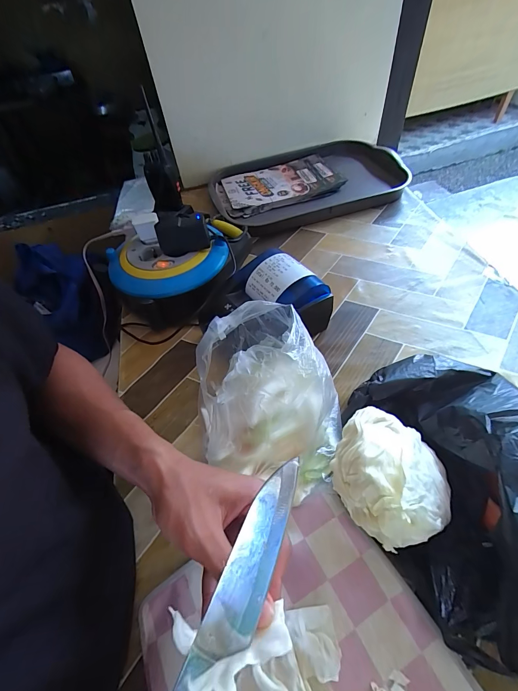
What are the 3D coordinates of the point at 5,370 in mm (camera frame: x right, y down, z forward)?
(-160, 16, 203)

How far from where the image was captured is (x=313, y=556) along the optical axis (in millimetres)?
287

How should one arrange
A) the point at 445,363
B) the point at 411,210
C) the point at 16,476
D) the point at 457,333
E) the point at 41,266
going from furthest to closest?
the point at 411,210 → the point at 41,266 → the point at 457,333 → the point at 445,363 → the point at 16,476

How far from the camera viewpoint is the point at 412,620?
26.0cm

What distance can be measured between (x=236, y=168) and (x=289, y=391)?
25.37 inches

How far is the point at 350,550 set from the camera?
0.29 meters

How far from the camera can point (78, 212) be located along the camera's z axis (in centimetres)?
72.3

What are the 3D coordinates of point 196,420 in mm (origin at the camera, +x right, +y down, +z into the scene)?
(-76, 91, 389)

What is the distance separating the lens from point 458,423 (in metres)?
0.30

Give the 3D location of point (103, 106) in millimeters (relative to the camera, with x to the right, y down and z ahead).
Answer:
(-1020, -1569, 2106)

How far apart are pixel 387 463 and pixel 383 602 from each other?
11.6cm

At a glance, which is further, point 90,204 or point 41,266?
point 90,204

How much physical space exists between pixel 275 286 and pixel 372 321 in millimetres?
168

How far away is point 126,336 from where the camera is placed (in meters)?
0.48

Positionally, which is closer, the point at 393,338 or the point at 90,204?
the point at 393,338

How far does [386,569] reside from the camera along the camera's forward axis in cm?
27.9

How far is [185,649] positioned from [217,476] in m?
0.09

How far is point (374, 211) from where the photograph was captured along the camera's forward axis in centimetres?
64.7

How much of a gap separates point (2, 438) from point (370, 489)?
25.8 cm

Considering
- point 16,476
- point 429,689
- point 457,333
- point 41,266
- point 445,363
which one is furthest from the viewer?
point 41,266

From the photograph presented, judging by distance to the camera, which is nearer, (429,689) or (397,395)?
(429,689)

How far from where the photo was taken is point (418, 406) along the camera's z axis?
1.168 feet

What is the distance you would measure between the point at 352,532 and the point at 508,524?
0.12 m
